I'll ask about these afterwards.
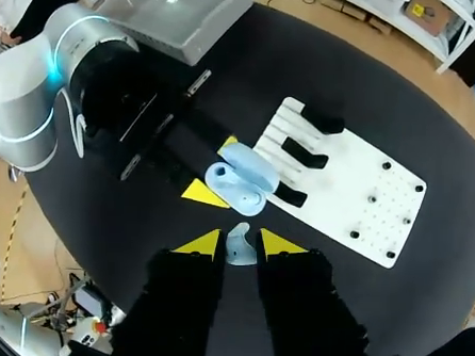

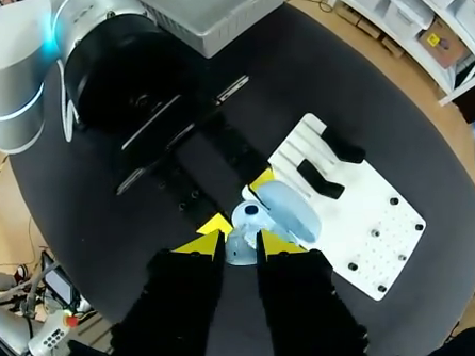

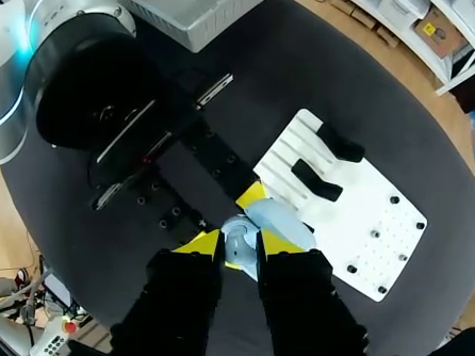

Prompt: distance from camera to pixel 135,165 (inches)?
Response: 5.1 in

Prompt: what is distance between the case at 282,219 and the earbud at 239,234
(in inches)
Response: 1.1 in

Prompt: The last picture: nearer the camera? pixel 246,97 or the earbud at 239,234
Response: the earbud at 239,234

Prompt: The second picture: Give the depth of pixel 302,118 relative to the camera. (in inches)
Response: 12.2 in

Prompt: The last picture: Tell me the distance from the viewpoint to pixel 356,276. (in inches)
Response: 10.8 in

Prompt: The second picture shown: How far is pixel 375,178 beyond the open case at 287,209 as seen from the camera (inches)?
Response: 6.8 in

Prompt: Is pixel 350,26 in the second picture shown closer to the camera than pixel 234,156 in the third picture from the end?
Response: no

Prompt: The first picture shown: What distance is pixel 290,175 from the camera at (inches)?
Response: 12.7 in

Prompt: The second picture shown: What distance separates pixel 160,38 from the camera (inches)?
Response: 3.7 in

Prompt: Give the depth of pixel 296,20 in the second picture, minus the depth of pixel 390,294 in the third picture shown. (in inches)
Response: 2.7 in

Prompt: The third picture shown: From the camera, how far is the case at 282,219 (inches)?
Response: 4.3 in

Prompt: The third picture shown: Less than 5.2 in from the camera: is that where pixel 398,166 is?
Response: no

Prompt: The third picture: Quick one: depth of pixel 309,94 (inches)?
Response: 11.9 in

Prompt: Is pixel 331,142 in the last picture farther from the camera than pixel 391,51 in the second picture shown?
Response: no

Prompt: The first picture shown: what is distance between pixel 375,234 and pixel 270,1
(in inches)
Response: 65.9 in

